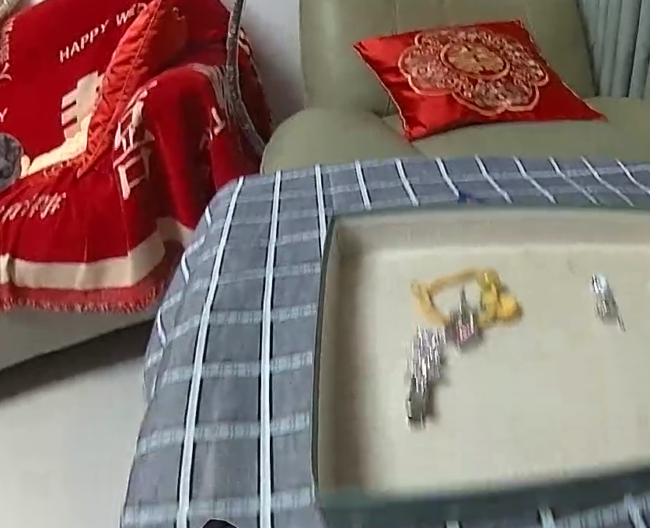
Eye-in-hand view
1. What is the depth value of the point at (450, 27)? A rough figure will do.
It's 102 cm away.
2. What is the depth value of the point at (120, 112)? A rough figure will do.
It's 90 cm away.
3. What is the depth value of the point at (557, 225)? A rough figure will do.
It's 31 cm away.
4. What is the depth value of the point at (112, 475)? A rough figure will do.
It's 87 cm away.
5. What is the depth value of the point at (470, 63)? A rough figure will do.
It's 91 cm away.
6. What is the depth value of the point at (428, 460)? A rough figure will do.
It's 19 cm away.
